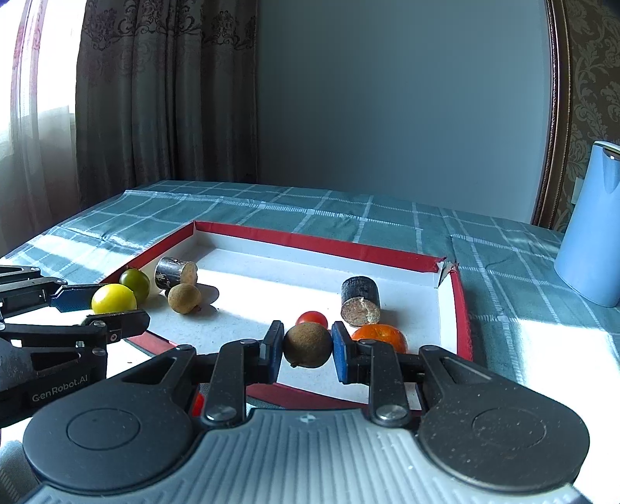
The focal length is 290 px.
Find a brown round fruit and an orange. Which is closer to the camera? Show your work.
Brown round fruit: pixel (306, 345), depth: about 12.2 cm
Orange: pixel (386, 333), depth: about 19.4 cm
Depths: 12.2 < 19.4
Closer: brown round fruit
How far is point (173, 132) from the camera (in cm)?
94.0
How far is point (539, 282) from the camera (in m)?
0.31
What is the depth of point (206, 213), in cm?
48.5
